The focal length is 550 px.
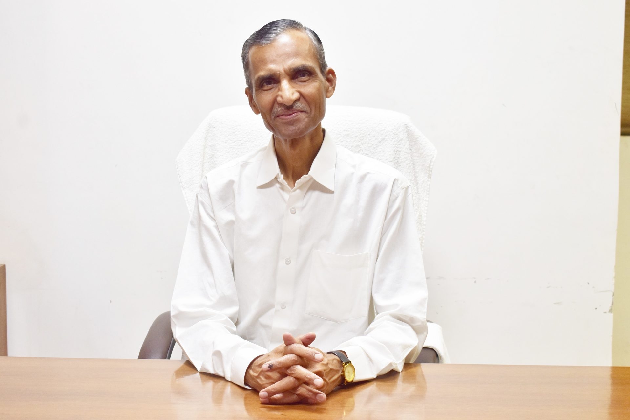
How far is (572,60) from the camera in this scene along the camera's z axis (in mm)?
1957

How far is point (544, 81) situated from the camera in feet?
6.45

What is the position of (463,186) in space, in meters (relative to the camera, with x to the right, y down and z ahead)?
(0.54, -0.08, 2.02)

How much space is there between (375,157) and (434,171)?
510 mm

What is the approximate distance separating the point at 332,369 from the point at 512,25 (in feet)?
4.98

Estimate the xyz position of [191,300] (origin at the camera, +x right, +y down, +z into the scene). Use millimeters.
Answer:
(-269, 196, 1203)

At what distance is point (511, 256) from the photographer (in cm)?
205

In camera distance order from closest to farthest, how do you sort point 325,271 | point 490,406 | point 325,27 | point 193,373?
1. point 490,406
2. point 193,373
3. point 325,271
4. point 325,27

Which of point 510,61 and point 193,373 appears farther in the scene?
point 510,61

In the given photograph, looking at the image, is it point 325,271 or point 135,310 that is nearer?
point 325,271

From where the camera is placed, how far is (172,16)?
76.8 inches

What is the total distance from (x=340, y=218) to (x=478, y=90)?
3.21ft

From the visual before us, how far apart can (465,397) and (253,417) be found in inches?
12.8

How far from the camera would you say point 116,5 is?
1.95m

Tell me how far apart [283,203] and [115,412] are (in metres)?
0.63

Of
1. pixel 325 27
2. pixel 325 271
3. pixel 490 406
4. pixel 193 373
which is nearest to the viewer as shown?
pixel 490 406

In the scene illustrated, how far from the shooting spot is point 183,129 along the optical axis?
2004mm

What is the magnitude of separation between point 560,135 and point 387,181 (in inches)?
40.6

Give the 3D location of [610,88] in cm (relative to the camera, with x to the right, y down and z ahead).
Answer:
(105, -43, 197)

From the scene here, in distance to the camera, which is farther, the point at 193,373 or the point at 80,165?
the point at 80,165

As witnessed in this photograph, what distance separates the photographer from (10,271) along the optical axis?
6.82ft

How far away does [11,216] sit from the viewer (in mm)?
2045

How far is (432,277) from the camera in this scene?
81.4 inches
